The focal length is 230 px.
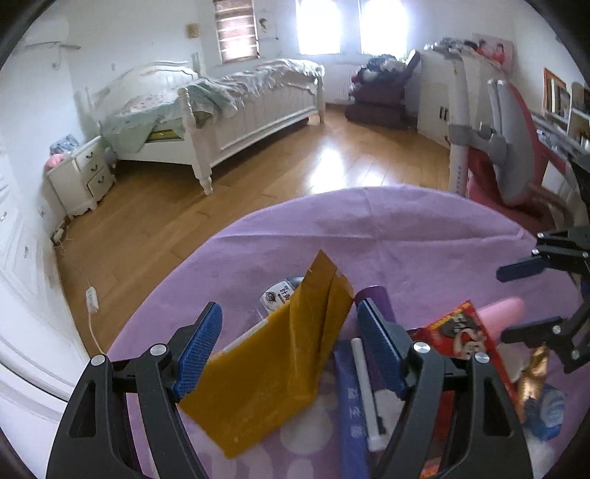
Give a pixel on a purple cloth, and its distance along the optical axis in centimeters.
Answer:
[387, 228], 20.0 centimeters

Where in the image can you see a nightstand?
(81,173)

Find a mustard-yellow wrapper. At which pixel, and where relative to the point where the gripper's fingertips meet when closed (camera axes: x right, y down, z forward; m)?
[280, 364], offset (-0.005, 0.029, -0.019)

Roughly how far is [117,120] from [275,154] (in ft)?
5.985

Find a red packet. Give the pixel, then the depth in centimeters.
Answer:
(460, 332), 9.3 centimeters

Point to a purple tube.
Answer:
[375, 296]

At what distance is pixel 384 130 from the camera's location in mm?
2152

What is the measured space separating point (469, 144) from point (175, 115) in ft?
4.856

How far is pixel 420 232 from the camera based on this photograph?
0.193 meters

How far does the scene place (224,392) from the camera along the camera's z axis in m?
0.098

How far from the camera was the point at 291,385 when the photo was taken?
0.106 m

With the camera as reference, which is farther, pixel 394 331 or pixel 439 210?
pixel 439 210

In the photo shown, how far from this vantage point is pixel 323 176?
1452mm

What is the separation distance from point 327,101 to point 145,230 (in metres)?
3.105

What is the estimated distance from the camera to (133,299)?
0.832 metres

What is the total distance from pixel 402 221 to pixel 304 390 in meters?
0.177

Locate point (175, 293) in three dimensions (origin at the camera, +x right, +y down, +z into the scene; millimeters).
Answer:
(-92, 38, 165)

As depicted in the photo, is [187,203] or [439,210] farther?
[187,203]

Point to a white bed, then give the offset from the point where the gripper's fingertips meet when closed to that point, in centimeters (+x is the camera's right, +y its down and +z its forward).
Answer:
[236, 110], offset (-33.4, -89.4, 108.6)

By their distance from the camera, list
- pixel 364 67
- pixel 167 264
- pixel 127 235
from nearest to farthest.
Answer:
1. pixel 167 264
2. pixel 127 235
3. pixel 364 67

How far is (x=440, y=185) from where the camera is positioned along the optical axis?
133.4cm

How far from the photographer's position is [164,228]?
1.165 meters

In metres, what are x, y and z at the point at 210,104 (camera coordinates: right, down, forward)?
(-0.466, -0.840, 1.085)
